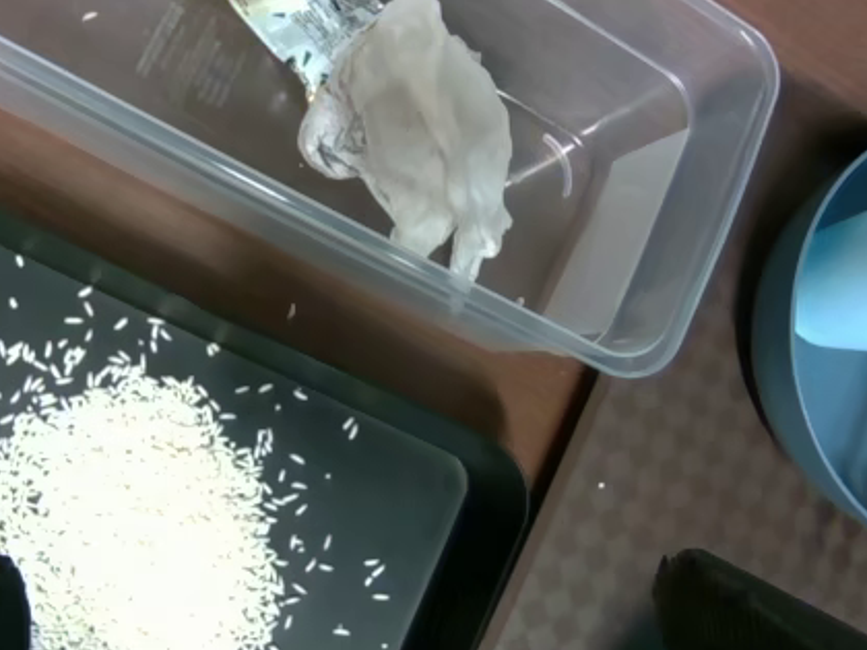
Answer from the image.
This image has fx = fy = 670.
fingertip plane to the black tray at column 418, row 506 - 167 mm
axial distance tip to the blue plate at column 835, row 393 - 223 mm
the blue plate left/right from fingers - 252 mm right
side shift to align with the black tray - 36 mm right
